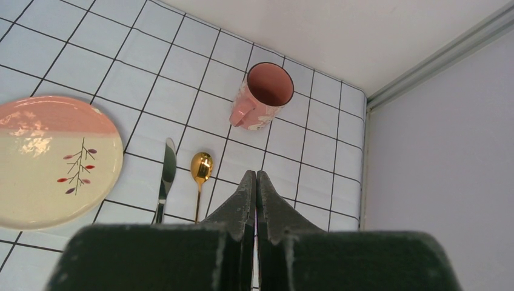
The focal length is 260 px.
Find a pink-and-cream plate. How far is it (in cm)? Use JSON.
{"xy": [61, 148], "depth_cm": 40.7}
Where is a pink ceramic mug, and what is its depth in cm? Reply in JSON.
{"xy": [267, 90], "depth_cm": 50.0}
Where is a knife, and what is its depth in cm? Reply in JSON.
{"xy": [170, 157], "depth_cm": 46.5}
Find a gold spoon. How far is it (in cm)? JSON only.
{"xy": [202, 163], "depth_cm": 45.6}
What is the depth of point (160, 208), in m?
0.432
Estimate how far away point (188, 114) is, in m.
0.504
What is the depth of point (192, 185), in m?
0.463
